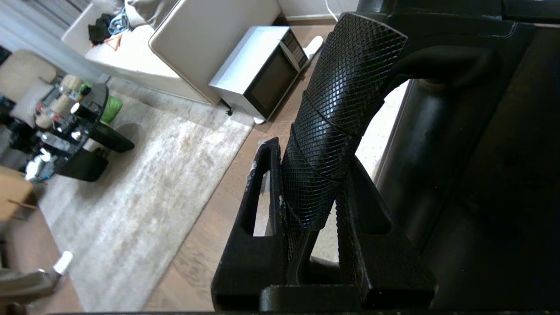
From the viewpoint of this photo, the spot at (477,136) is 0.3 feet away.
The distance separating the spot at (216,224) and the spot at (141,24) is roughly 6.5 feet.
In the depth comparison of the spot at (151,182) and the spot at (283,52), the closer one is the spot at (283,52).
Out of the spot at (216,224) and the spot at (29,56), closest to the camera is the spot at (216,224).
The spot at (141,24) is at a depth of 8.0 feet.
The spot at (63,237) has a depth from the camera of 7.3 feet.
